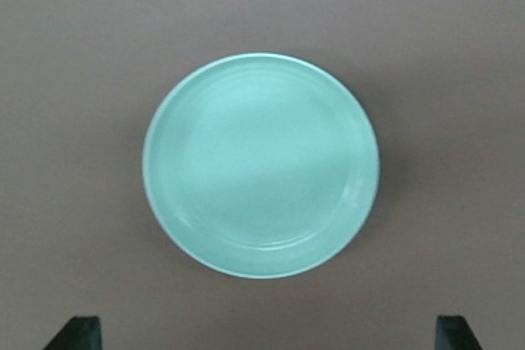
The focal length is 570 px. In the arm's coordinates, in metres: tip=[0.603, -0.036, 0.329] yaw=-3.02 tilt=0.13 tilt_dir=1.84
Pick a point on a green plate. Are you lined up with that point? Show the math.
Green plate: pixel (261, 155)
Going straight down, the gripper lands at: (286, 103)
Gap right in the picture ~ -0.023 m
Gap up in the picture ~ -0.046 m
Picture right, in the arm's axes = (cos(yaw), sin(yaw)) = (cos(-3.02), sin(-3.02)) = (-0.993, -0.121)
Picture up, in the arm's axes = (-sin(yaw), cos(yaw)) = (0.121, -0.993)
Move = gap right * picture right + gap up * picture up = -0.023 * (-0.993, -0.121) + (-0.046) * (0.121, -0.993) = (0.017, 0.048) m
Target = tip + move = (0.603, -0.036) + (0.017, 0.048) = (0.620, 0.012) m
Length of the move = sqrt(0.017**2 + 0.048**2) = 0.051 m
Lined up (within 0.02 m)? 0.051 >= 0.02, so no
